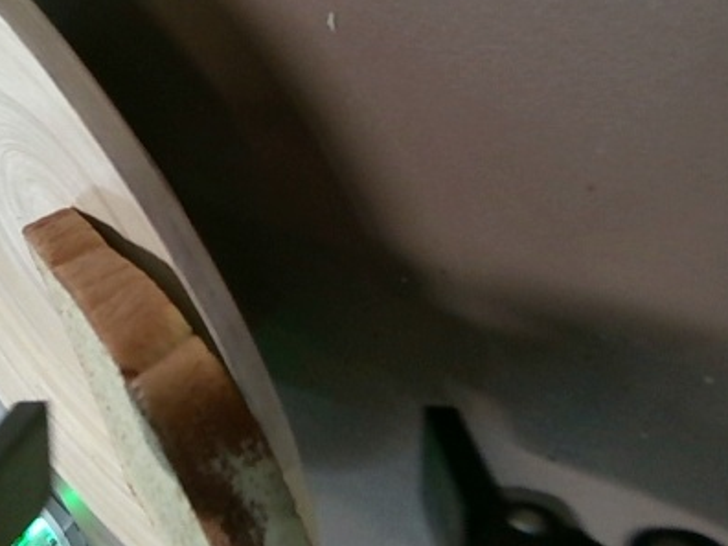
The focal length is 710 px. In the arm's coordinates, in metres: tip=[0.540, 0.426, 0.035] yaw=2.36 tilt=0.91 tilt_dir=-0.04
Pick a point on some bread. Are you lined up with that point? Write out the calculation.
Bread: pixel (203, 473)
Where the gripper would land, going straight down: (340, 333)
Offset right in the picture ≈ 0.012 m, ignoring height (the point only appears left of the landing spot because of the viewpoint)
Offset up in the picture ≈ 0.022 m, ignoring height (the point only appears below the landing spot because of the viewpoint)
Picture right, in the arm's axes = (cos(yaw), sin(yaw)) = (cos(2.36), sin(2.36)) = (-0.710, 0.704)
Picture up, in the arm's axes = (-sin(yaw), cos(yaw)) = (-0.704, -0.710)
Move = offset right * picture right + offset up * picture up = 0.012 * (-0.710, 0.704) + 0.022 * (-0.704, -0.710) = (-0.024, -0.007) m
Target = tip + move = (0.540, 0.426) + (-0.024, -0.007) = (0.516, 0.419) m
Length of the move = sqrt((-0.024)^2 + (-0.007)^2) = 0.025 m
Lined up (within 0.02 m)? 0.025 >= 0.02, so no
